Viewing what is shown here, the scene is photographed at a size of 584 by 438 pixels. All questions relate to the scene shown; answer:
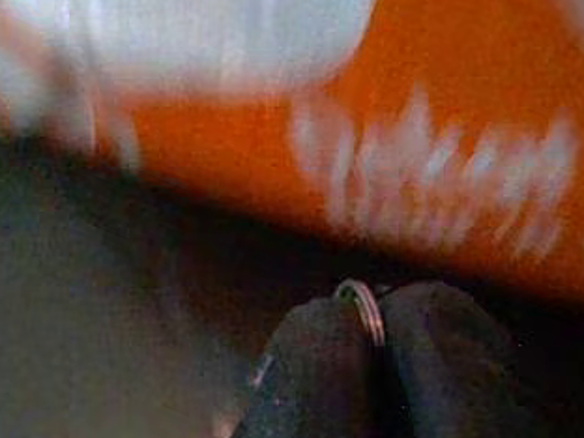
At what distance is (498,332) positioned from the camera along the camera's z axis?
0.084 metres

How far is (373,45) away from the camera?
0.438ft

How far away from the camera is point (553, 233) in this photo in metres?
0.150

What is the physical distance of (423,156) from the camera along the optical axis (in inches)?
5.84

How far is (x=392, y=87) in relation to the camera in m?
0.138

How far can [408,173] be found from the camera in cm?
15.5

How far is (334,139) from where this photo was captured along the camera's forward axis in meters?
0.158

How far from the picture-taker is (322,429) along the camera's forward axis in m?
0.066

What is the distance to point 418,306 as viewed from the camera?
0.293 feet
